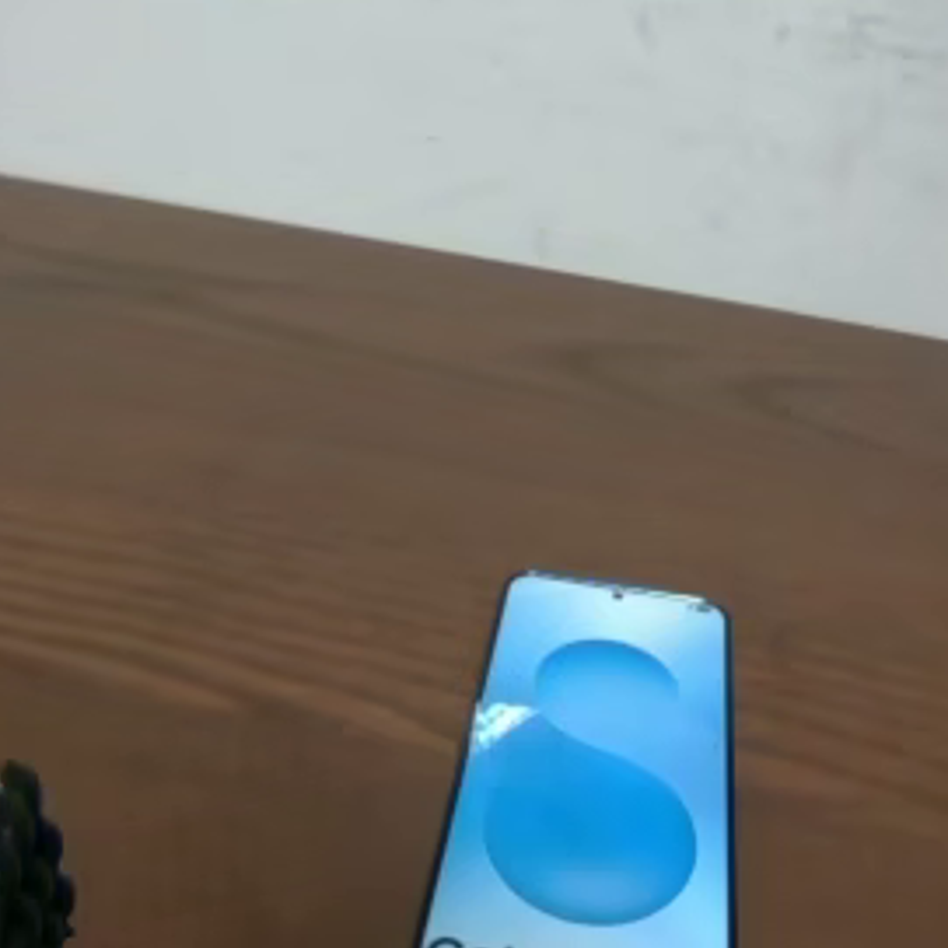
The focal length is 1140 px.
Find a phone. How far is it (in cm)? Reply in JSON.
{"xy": [578, 932], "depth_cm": 26.8}
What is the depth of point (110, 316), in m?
0.505
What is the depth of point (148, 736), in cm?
30.9
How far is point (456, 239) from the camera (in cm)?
61.0
